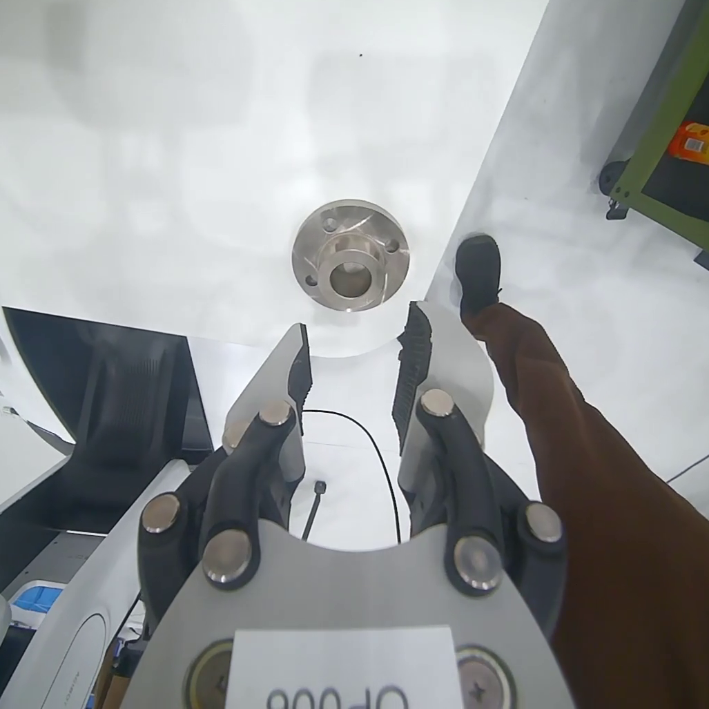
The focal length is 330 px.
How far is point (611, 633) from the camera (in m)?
0.283
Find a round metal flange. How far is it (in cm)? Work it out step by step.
Position in the image: (348, 255)
Edge pixels: (291, 255), (409, 255)
Size in pixels = 409 − 291 = 118 px
Real size ≈ 5.6 cm
Depth = focal length × real size / size in pixels = 330 × 5.6 / 118 = 15.7 cm
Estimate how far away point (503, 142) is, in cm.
69.3
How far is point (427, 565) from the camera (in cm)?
5.6
